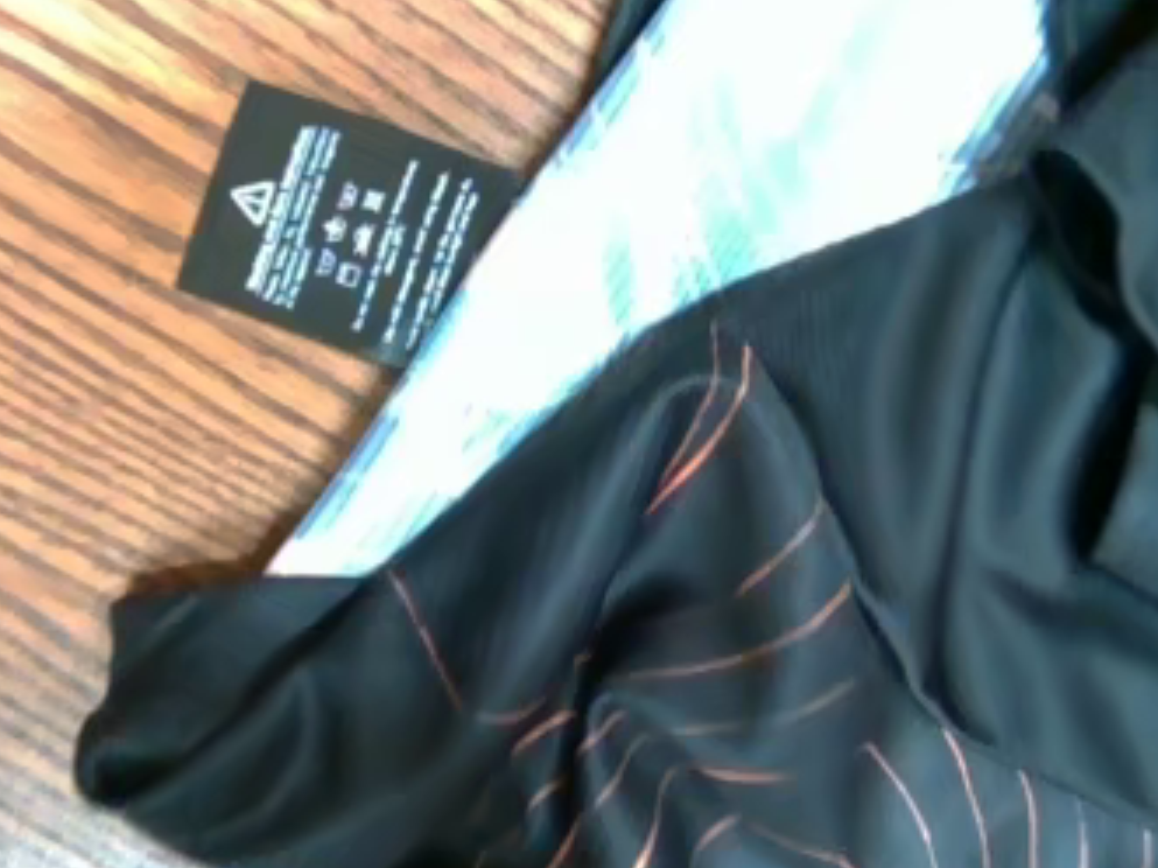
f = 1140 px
the black care tag width estimate - 3.6 cm.
the black care tag depth estimate - 15.5 cm.
